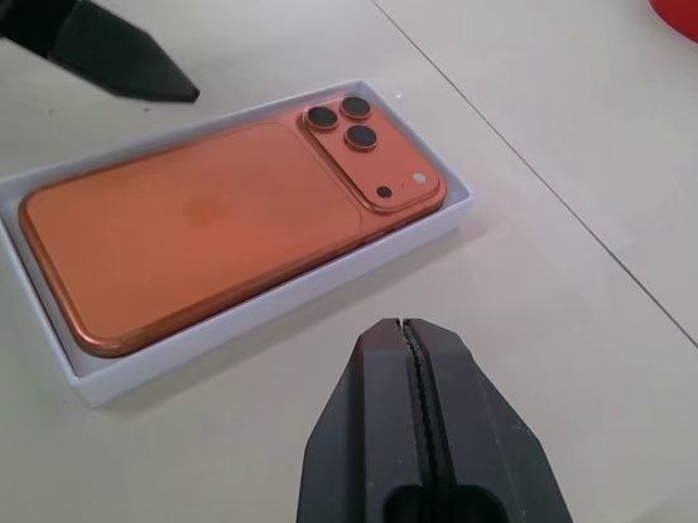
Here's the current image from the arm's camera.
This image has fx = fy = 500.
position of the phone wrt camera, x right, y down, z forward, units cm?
(-2.4, -5.3, 21.5)
